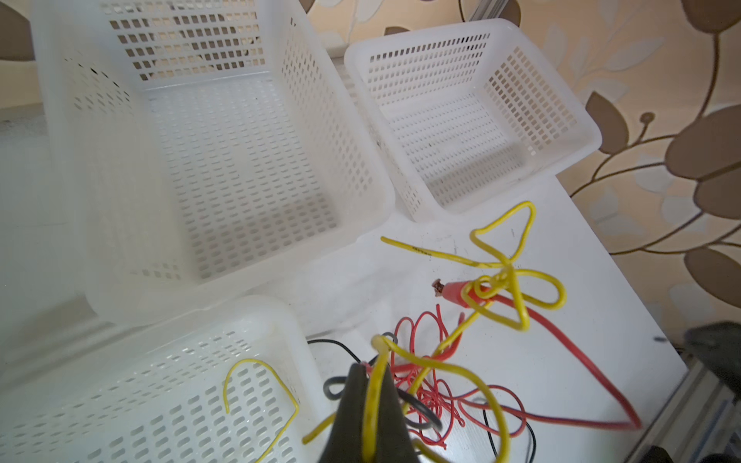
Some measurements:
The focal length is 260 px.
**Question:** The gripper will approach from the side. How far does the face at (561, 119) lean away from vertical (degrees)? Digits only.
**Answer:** 13

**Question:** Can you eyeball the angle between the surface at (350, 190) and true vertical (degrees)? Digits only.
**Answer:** 15

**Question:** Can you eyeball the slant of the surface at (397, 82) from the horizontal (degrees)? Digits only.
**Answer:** 75

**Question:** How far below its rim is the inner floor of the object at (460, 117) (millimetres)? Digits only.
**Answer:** 100

